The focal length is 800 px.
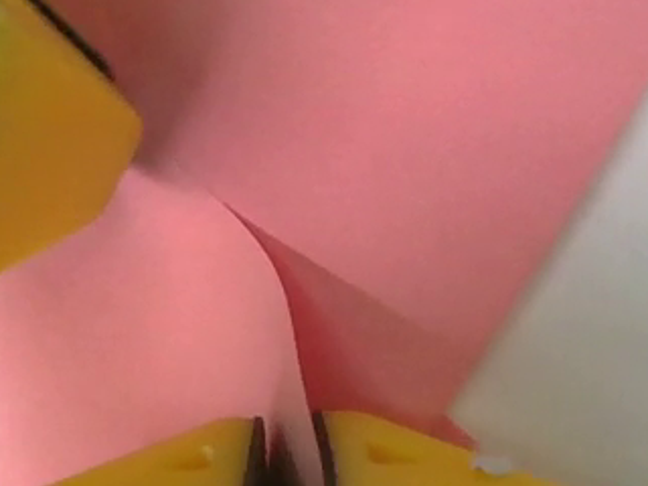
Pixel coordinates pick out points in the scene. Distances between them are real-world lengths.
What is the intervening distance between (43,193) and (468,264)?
0.05 meters

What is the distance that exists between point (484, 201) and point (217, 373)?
4.1 cm

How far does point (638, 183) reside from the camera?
0.10 meters

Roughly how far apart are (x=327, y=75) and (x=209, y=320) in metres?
0.04

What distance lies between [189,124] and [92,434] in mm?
44

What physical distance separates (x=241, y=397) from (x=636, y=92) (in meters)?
0.06

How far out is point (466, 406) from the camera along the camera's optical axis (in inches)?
3.92

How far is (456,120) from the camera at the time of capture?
3.98 inches

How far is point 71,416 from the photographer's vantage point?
4.32 inches

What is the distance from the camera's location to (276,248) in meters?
0.10

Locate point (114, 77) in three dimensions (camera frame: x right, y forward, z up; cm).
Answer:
(-3.0, 11.1, 2.4)

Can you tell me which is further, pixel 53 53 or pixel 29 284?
pixel 29 284

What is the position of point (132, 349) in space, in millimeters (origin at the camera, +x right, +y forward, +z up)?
(-26, 108, -14)

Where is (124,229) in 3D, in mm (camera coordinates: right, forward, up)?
(-28, 110, 2)

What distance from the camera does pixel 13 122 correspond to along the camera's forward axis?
7.0cm

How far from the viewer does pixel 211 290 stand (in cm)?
10.6

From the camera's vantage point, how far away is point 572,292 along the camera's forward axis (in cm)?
9.8

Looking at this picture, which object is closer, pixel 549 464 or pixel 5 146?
pixel 5 146

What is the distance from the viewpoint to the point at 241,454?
0.08 m

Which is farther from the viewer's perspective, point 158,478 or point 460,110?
point 460,110

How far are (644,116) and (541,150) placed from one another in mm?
13
